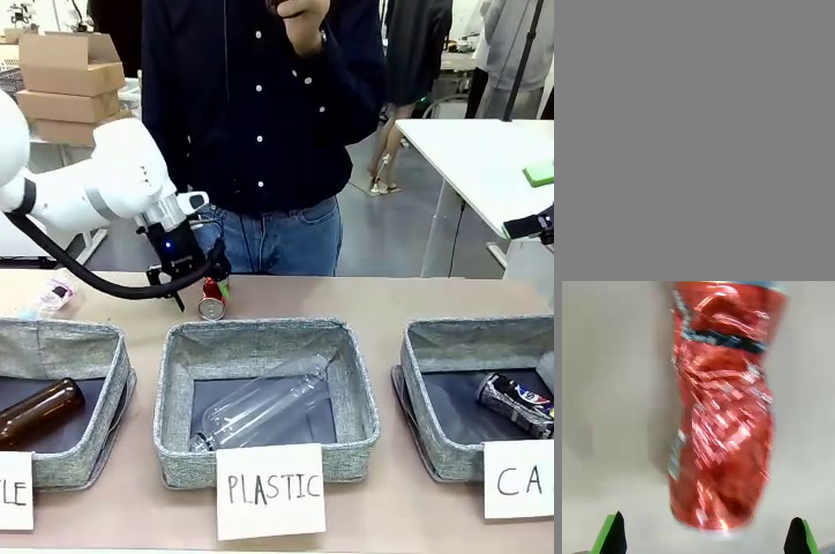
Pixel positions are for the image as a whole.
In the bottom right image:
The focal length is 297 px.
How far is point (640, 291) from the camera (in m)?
0.13
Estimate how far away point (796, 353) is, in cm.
16.9
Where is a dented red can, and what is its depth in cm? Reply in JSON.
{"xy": [723, 408], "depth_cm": 12.2}
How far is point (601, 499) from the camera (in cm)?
17.7
